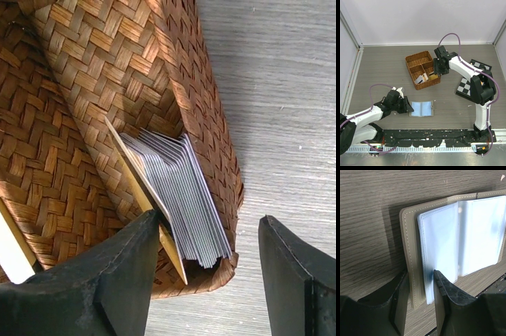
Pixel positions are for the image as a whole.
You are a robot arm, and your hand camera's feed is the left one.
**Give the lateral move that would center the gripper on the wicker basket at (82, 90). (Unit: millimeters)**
left by 78 millimeters

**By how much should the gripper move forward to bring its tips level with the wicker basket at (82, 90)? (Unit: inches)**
3.4 inches

